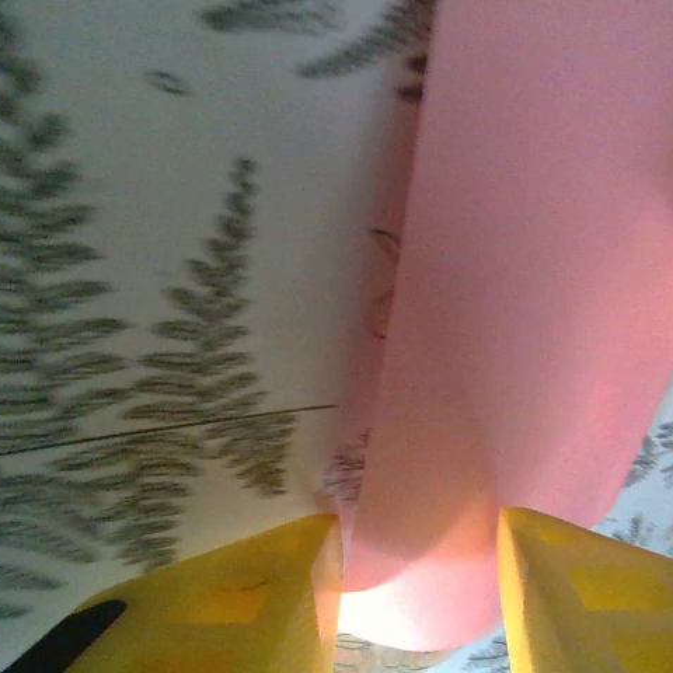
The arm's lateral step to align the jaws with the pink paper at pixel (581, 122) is 2.4 cm right.
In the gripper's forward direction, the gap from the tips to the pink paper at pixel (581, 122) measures 1.9 cm.
